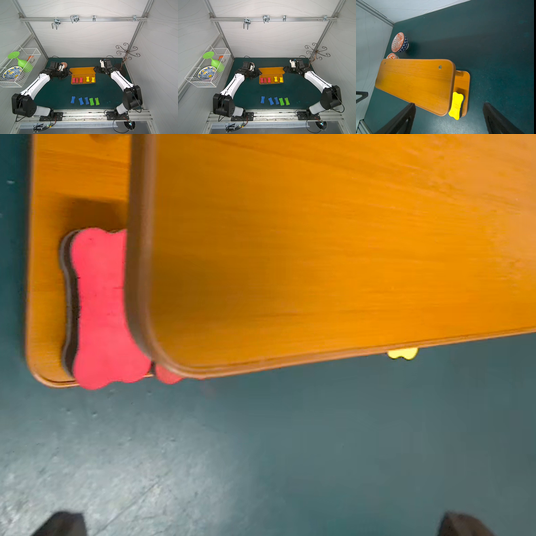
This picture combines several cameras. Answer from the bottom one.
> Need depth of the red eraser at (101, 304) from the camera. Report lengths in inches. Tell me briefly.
The distance from the camera to the red eraser at (101, 304) is 8.3 inches.
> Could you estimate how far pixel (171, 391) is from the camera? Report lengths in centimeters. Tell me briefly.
From the lens, pixel (171, 391) is about 27.3 centimeters away.
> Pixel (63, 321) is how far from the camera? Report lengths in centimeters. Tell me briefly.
Along the camera's viewing axis, pixel (63, 321) is 22.2 centimeters out.
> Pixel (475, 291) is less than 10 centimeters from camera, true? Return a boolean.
false
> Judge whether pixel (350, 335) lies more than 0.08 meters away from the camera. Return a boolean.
true
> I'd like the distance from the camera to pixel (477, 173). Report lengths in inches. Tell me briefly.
In this image, the depth of pixel (477, 173) is roughly 7.1 inches.
